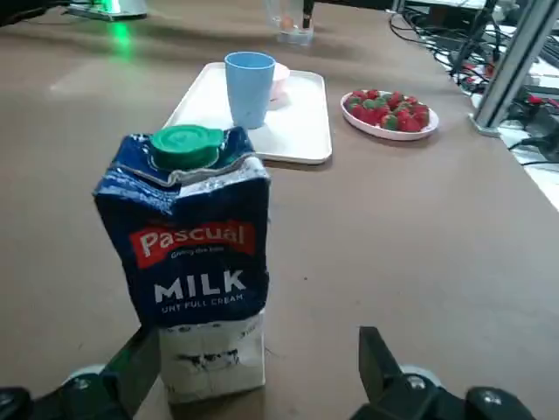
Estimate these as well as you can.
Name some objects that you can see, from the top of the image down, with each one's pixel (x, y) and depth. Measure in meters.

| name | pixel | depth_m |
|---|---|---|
| clear plastic container | [292, 19] | 0.988 |
| pink bowl | [281, 73] | 0.680 |
| blue plastic cup | [249, 75] | 0.500 |
| red strawberry | [393, 101] | 0.656 |
| red strawberry | [351, 101] | 0.640 |
| red strawberry | [418, 108] | 0.633 |
| red strawberry | [384, 110] | 0.614 |
| red strawberry | [358, 111] | 0.614 |
| red strawberry | [403, 113] | 0.609 |
| red strawberry | [370, 117] | 0.601 |
| red strawberry | [403, 117] | 0.602 |
| red strawberry | [423, 118] | 0.613 |
| red strawberry | [389, 122] | 0.591 |
| red strawberry | [409, 124] | 0.590 |
| white tray | [295, 128] | 0.583 |
| white oval plate | [378, 131] | 0.580 |
| blue milk carton | [188, 234] | 0.144 |

